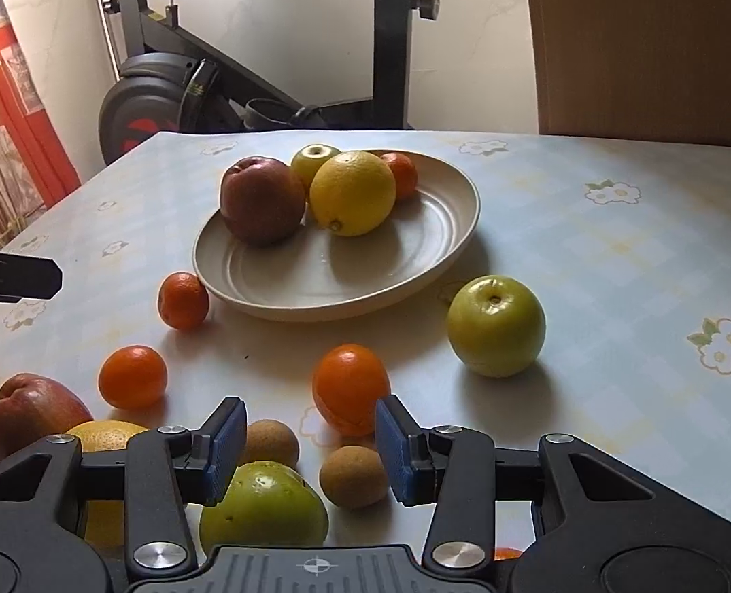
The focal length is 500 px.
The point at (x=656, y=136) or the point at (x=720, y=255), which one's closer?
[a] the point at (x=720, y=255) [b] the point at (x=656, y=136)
[a]
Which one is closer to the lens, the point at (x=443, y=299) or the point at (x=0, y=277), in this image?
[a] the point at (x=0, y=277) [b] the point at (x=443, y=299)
[a]
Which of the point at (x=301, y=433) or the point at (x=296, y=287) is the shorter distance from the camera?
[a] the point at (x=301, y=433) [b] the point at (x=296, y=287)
[a]
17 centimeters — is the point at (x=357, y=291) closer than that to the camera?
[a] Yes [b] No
[b]
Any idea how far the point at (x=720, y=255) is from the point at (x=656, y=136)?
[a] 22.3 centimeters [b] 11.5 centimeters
[a]
